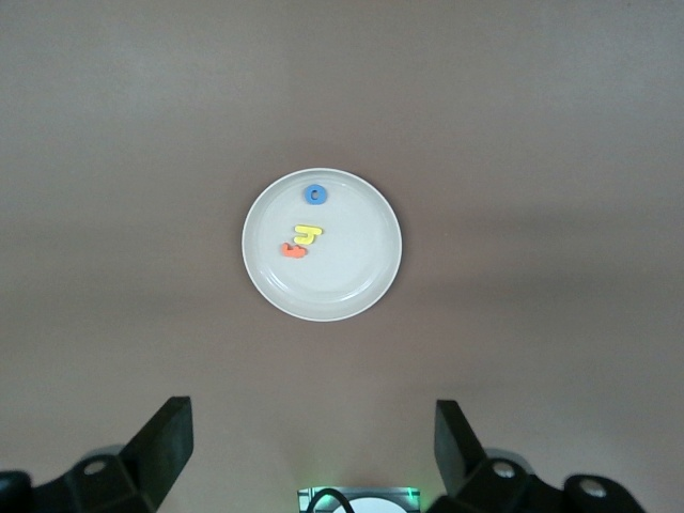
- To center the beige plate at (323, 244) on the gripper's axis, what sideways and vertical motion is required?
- Left: 0.013 metres / up: 0.035 metres
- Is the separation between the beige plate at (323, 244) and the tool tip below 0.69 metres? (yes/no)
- Yes
